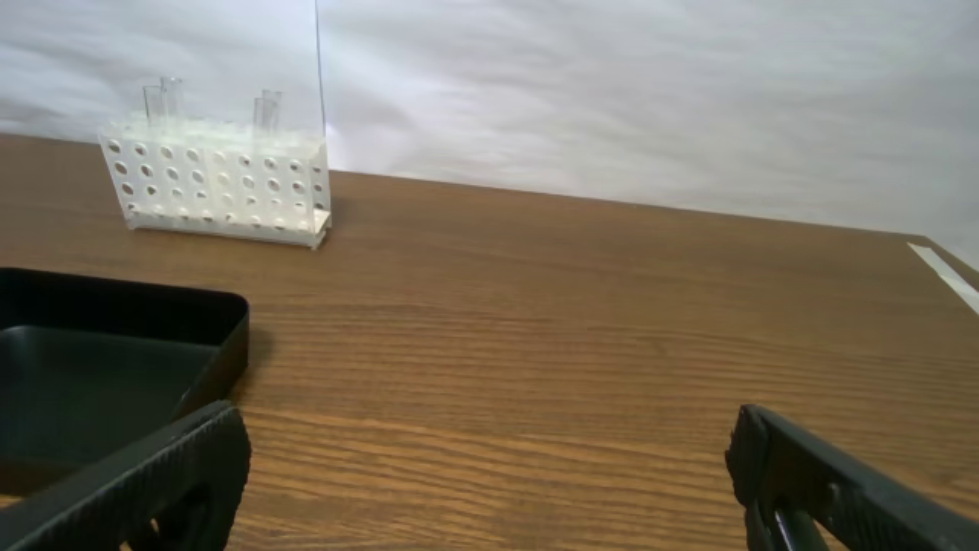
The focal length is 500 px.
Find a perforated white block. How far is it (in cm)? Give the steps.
Location: (208, 178)
Endpoints: (109, 167), (328, 191)
Span in the image = √((328 − 109)² + (191 − 167)²) = 220 px
True span ≈ 19.5 cm
Depth = focal length × true span ÷ span in the image = 500 × 19.5 ÷ 220 = 44.3 cm
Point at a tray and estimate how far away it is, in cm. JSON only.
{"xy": [124, 351], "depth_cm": 33.6}
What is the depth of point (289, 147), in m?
0.436
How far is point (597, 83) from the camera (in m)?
0.568
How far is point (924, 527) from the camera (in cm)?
6.0
